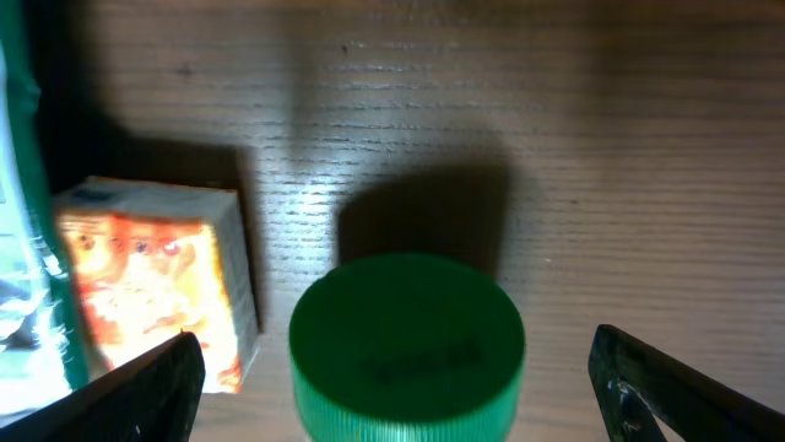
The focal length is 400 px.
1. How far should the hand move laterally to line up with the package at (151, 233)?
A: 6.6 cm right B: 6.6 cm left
B
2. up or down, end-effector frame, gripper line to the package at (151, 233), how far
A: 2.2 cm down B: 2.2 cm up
B
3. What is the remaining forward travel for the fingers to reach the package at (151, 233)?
2.6 cm
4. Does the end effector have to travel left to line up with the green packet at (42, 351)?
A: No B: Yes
B
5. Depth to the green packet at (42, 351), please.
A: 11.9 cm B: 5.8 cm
A
